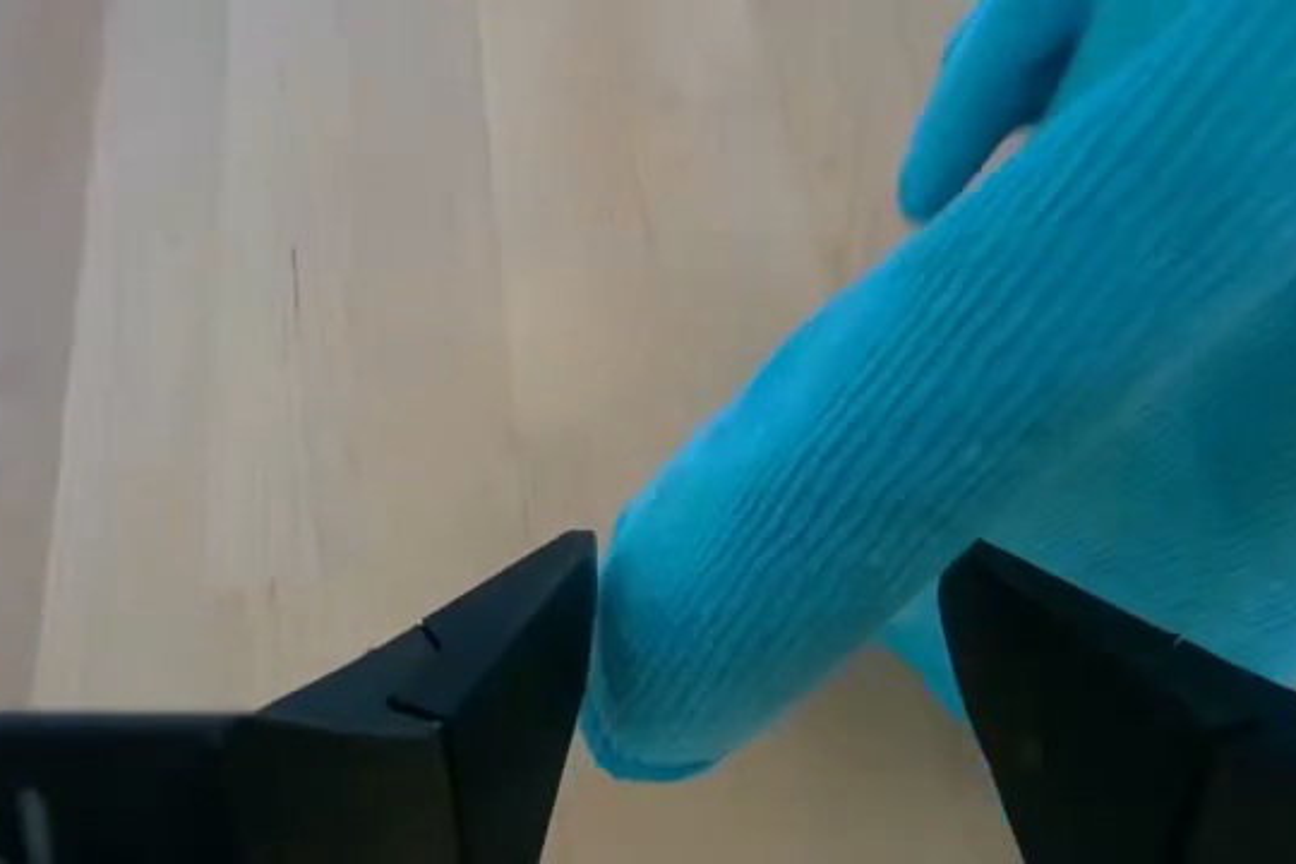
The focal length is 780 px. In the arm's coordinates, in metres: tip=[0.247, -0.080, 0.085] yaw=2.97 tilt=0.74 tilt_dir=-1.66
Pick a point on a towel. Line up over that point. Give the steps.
Towel: pixel (982, 457)
Going straight down, the gripper lands at: (772, 575)
Offset right in the image ≈ 0.022 m
Offset up in the image ≈ 0.004 m
Image right, in the arm's axes = (cos(yaw), sin(yaw)) = (cos(2.97), sin(2.97)) = (-0.985, 0.171)
Image up, in the arm's axes = (-sin(yaw), cos(yaw)) = (-0.171, -0.985)
Move = offset right × image right + offset up × image up = 0.022 × (-0.985, 0.171) + 0.004 × (-0.171, -0.985) = (-0.022, 0.000) m
New position = tip + move = (0.247, -0.080) + (-0.022, 0.000) = (0.225, -0.080) m
Distance to move = √((-0.022)² + 0.000²) = 0.022 m
Lined up before moving (within 0.02 m)? 0.022 ≥ 0.02, so no
